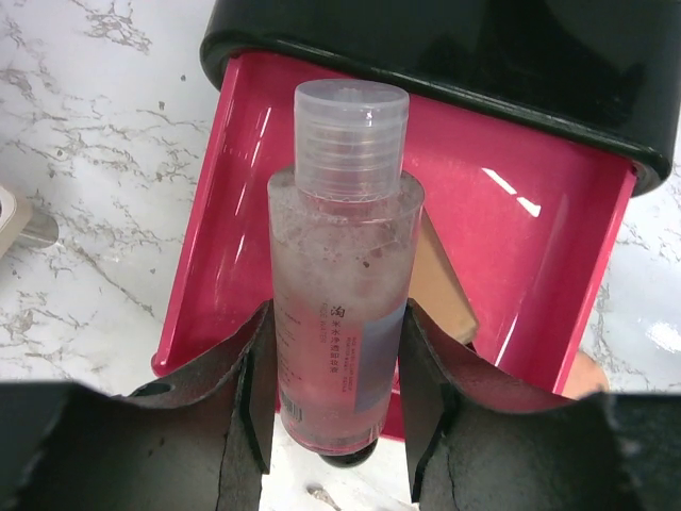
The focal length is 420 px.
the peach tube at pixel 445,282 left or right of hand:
right
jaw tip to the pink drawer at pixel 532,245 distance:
4.3 inches
